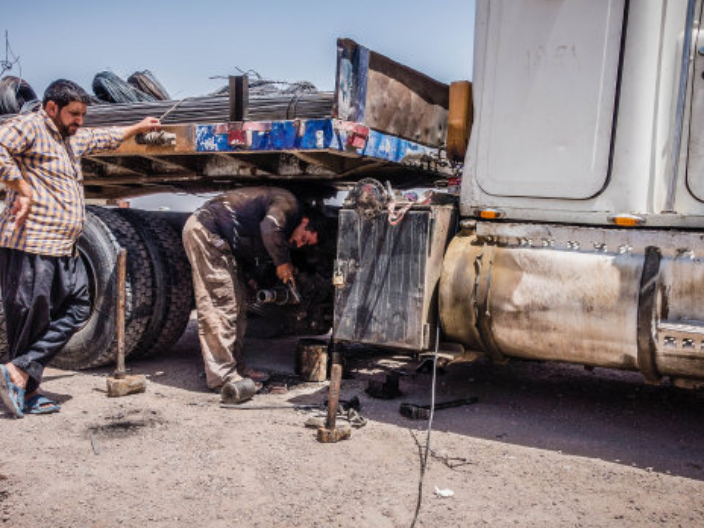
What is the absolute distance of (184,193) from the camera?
239 inches

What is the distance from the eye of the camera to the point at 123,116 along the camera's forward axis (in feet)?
16.2

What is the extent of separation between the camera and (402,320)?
3.88 m

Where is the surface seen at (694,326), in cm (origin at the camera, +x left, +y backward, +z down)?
(-154, -333, 28)

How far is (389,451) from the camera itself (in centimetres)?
341

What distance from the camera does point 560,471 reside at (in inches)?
128

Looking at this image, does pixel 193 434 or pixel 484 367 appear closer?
pixel 193 434

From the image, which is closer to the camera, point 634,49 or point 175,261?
point 634,49

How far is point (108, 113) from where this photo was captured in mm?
5011

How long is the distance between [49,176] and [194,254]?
1039mm

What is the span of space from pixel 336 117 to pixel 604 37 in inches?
54.8

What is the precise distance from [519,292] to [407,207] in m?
0.75

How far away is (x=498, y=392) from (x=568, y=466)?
4.46ft

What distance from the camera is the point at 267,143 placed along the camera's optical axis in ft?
13.5

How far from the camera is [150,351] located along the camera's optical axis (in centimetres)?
518

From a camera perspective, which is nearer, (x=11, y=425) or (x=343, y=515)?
(x=343, y=515)

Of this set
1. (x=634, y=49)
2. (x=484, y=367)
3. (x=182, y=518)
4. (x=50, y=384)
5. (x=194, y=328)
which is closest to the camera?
(x=182, y=518)

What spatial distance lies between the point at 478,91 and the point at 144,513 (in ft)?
8.54

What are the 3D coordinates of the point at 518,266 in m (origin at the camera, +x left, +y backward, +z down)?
(-0.84, -3.69, 0.01)

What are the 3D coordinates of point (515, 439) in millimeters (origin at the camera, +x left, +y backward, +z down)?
(-824, -3697, 888)

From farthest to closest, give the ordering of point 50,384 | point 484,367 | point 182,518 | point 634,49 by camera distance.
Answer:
point 484,367
point 50,384
point 634,49
point 182,518

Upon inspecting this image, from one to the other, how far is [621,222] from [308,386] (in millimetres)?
2156

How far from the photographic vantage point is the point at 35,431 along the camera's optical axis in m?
3.49
